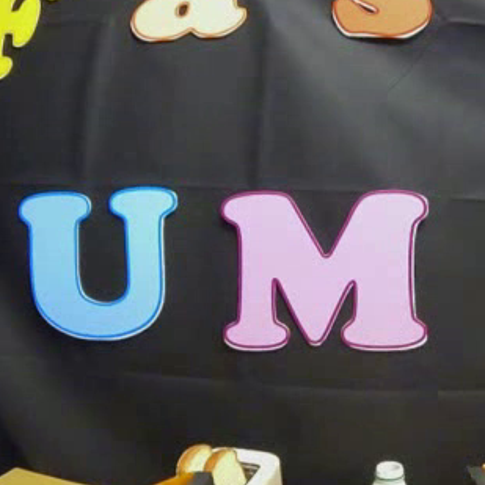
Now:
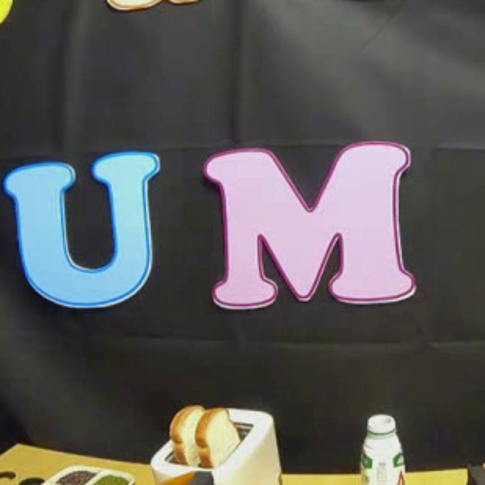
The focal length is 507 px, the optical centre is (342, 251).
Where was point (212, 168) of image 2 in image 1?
[230, 209]
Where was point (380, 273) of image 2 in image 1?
[393, 322]
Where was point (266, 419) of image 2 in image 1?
[272, 461]
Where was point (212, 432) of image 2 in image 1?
[219, 471]
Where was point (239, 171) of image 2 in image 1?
[256, 214]
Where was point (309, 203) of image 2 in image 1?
[326, 249]
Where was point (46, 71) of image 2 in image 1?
[67, 97]
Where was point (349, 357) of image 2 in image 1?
[357, 402]
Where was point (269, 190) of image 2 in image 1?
[286, 234]
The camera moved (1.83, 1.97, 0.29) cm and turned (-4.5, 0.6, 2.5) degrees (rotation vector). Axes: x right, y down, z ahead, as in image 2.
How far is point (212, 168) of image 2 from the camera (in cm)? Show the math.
In image 1: (230, 209)
Lens distortion: too large to triangulate
Estimated depth ≈ 86.8 cm
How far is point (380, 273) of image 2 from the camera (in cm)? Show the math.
In image 1: (393, 322)
Lens distortion: too large to triangulate
Estimated depth ≈ 89.7 cm
